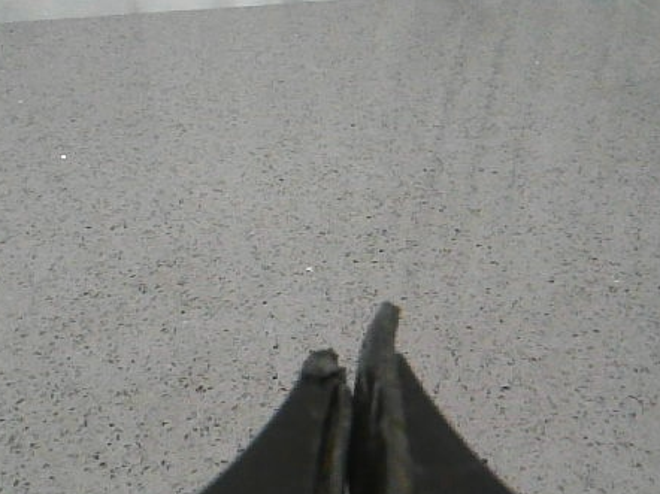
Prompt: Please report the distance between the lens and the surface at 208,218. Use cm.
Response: 44.5 cm

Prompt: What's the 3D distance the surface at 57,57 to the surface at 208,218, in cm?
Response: 30.4 cm

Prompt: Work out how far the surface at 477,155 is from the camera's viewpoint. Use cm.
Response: 49.6 cm

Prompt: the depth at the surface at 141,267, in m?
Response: 0.409 m

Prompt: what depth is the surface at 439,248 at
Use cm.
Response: 41.4 cm

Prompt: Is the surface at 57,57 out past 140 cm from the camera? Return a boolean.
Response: False

